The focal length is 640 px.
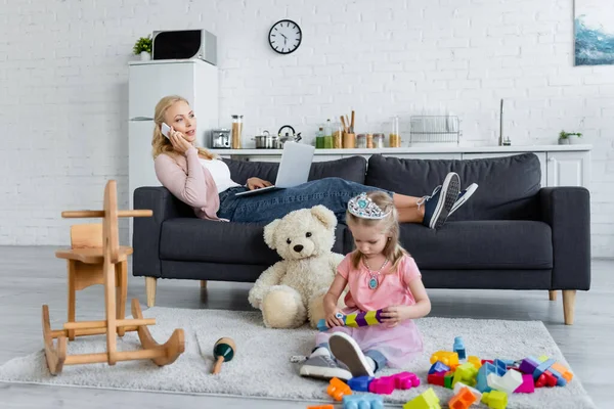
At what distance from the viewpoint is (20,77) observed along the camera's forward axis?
5.89 m

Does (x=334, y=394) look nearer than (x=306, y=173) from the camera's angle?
Yes

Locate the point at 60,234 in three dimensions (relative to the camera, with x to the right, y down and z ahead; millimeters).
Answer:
(-2270, 278, 5867)

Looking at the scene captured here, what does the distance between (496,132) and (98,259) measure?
3929 millimetres

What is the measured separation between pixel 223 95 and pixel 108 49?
1.15m

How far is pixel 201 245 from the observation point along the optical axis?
110 inches

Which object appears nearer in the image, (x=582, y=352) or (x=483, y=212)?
(x=582, y=352)

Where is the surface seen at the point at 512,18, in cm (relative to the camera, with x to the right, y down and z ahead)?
(162, -147, 504)

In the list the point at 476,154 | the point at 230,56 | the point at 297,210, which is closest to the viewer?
the point at 297,210

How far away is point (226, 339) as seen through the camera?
194 cm

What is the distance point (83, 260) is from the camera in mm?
1859

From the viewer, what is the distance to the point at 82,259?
186cm

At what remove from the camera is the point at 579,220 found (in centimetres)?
256

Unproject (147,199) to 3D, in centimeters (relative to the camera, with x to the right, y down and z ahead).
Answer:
(-72, -2, 289)

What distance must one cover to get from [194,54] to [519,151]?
2631mm

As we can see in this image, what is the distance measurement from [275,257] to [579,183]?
2714 millimetres

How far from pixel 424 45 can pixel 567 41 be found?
43.4 inches

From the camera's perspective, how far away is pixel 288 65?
17.8 feet

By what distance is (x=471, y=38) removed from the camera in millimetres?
5105

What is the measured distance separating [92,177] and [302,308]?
3925mm

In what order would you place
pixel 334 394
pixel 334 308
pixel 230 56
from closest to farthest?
pixel 334 394 → pixel 334 308 → pixel 230 56

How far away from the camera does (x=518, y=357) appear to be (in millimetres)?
2016

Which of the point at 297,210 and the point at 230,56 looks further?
the point at 230,56
